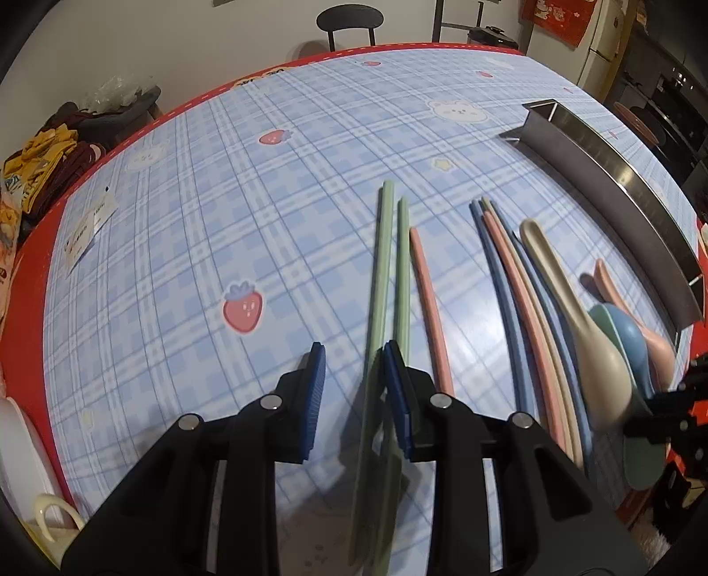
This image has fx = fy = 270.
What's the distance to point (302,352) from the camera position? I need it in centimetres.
13.0 centimetres

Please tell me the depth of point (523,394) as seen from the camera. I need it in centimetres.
11.5 centimetres

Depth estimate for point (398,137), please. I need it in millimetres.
204 millimetres

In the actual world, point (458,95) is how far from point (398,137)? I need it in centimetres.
13.9 centimetres

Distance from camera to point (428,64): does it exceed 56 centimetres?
nope

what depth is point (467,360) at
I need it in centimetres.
12.6 centimetres

